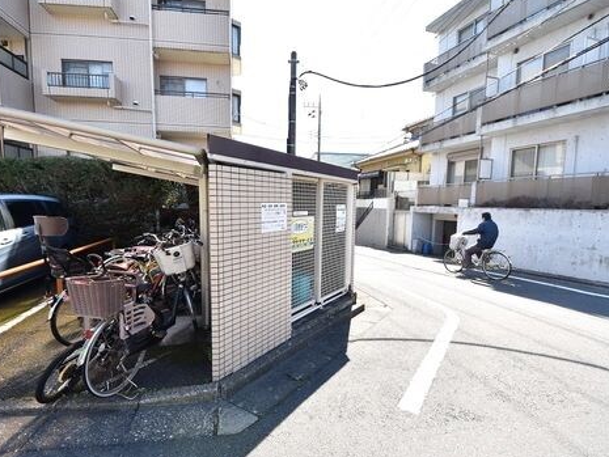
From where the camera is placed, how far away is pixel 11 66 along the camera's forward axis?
10025 mm

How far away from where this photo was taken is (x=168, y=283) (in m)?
4.30

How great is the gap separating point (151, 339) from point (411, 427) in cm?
262

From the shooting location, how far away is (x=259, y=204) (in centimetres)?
329

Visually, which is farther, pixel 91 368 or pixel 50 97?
pixel 50 97

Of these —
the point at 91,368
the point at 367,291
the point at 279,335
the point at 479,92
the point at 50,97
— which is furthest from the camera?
the point at 479,92

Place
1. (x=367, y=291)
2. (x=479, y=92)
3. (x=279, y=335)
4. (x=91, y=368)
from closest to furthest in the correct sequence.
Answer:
1. (x=91, y=368)
2. (x=279, y=335)
3. (x=367, y=291)
4. (x=479, y=92)

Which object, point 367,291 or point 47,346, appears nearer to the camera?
point 47,346

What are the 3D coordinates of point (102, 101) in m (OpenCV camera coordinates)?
(-7.01, -4.38, 11.12)

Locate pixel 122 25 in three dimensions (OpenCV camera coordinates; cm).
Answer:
(-632, -700, 1118)

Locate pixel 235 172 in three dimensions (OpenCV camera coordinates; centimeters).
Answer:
(-63, -49, 294)

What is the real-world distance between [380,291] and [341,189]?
9.35 feet

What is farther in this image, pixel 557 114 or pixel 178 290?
pixel 557 114

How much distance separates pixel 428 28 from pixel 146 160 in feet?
60.8

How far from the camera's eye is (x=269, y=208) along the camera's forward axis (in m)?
3.41

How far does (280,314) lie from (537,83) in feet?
40.2

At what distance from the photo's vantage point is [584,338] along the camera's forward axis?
4.91 m

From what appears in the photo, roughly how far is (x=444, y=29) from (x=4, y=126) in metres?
19.4

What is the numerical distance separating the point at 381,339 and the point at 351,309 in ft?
2.78

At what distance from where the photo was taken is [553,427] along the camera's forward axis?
283 centimetres

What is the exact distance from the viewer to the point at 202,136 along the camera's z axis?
13.0 meters

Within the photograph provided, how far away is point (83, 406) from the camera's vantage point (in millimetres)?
2611

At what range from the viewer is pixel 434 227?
1637cm
